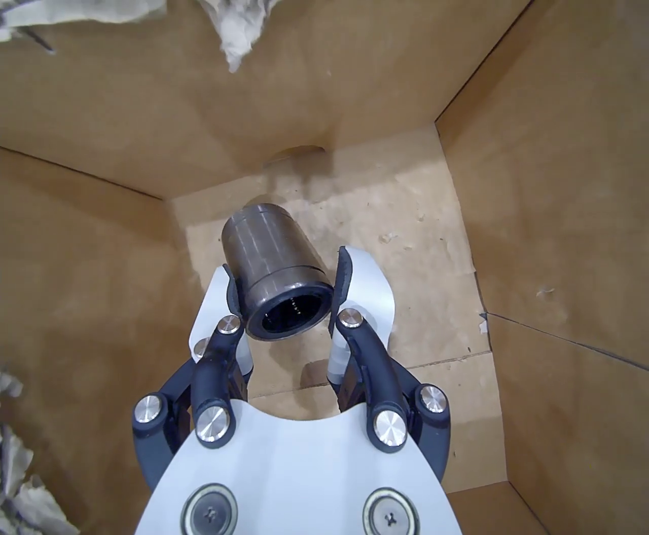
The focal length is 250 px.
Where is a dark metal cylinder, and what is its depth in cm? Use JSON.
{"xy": [275, 253], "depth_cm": 11.6}
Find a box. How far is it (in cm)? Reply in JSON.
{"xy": [546, 212], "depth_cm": 10.4}
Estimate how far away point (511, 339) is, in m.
0.15
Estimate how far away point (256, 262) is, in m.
0.12
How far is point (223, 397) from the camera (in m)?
0.07
